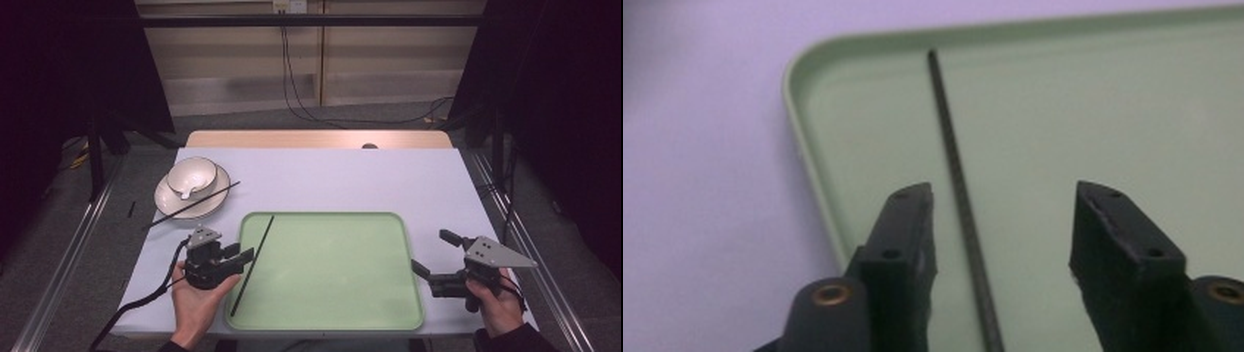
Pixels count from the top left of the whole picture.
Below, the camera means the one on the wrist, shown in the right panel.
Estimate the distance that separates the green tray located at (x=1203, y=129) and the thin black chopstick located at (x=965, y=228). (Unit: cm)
I get 15.2 centimeters.
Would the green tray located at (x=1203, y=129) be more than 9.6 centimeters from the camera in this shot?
yes
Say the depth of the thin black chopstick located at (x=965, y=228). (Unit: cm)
It's about 16.4 centimeters away.
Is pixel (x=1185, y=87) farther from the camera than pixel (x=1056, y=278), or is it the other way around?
That's pixel (x=1185, y=87).
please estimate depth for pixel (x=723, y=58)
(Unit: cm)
About 19.5 centimeters.
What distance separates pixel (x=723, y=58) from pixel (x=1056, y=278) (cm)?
16.2 centimeters or so.
